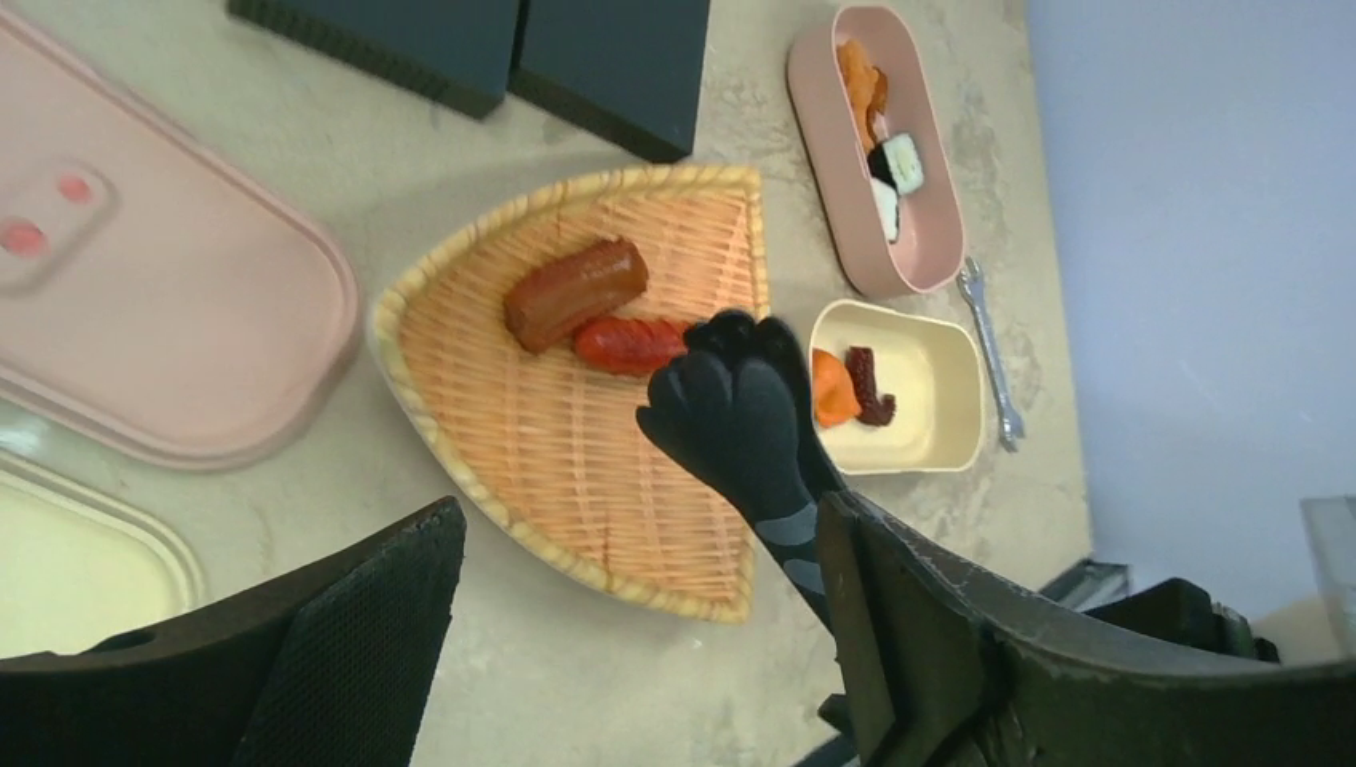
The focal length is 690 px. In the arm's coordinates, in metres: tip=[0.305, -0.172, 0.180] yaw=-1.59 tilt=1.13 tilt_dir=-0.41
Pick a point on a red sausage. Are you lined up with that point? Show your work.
Red sausage: at (629, 347)
Spot straight below the gripper: (408, 496)
Offset right in the image: about 0.084 m
Offset up in the image: about 0.067 m
Image right, in the arm's axes = (cos(yaw), sin(yaw)) = (cos(-1.59), sin(-1.59)) = (-0.019, -1.000)
Image up, in the arm's axes = (-sin(yaw), cos(yaw)) = (1.000, -0.019)
Move = offset right * image right + offset up * image up = 0.084 * (-0.019, -1.000) + 0.067 * (1.000, -0.019) = (0.065, -0.085) m
New position = tip + move = (0.305, -0.172) + (0.065, -0.085) = (0.370, -0.257) m
Length of the move = sqrt(0.065^2 + (-0.085)^2) = 0.107 m
Lined up (within 0.02 m)? 0.107 >= 0.02, so no
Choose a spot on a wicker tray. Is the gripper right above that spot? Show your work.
Wicker tray: at (525, 419)
Spot straight below the gripper: (408, 496)
Offset right in the image: about 0.043 m
Offset up in the image: about 0.033 m
Image right, in the arm's axes = (cos(yaw), sin(yaw)) = (cos(-1.59), sin(-1.59)) = (-0.019, -1.000)
Image up, in the arm's axes = (-sin(yaw), cos(yaw)) = (1.000, -0.019)
Move = offset right * image right + offset up * image up = 0.043 * (-0.019, -1.000) + 0.033 * (1.000, -0.019) = (0.032, -0.044) m
New position = tip + move = (0.305, -0.172) + (0.032, -0.044) = (0.337, -0.216) m
Length of the move = sqrt(0.032^2 + (-0.044)^2) = 0.054 m
Lined up (within 0.02 m)? 0.054 >= 0.02, so no
